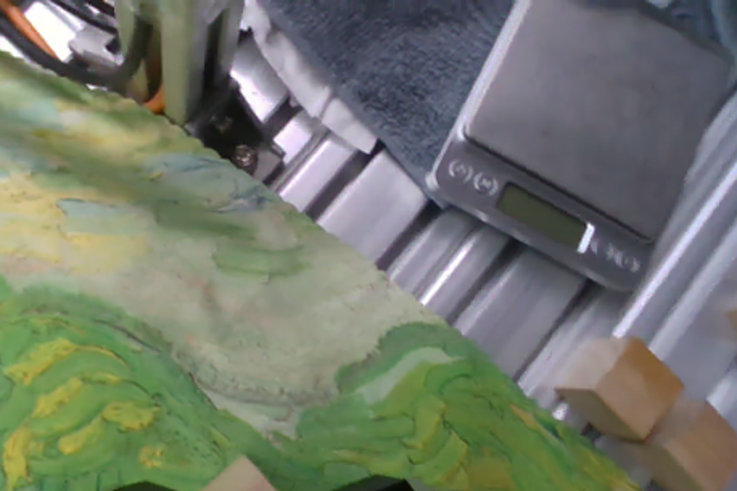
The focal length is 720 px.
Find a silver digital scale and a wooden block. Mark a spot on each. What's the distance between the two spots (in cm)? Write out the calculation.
Silver digital scale: pixel (588, 110), depth ~ 31.9 cm
Wooden block: pixel (617, 385), depth ~ 30.0 cm
Difference in the image plane ~ 11.8 cm
Depth difference = 31.9 - 30.0 = 1.9 cm
Straight-line distance = sqrt(difference in the image plane**2 + depth difference**2) = sqrt(11.8**2 + 1.9**2) = 12.0 cm
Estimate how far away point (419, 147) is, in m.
0.32
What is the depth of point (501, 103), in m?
0.31
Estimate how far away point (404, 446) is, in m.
0.31
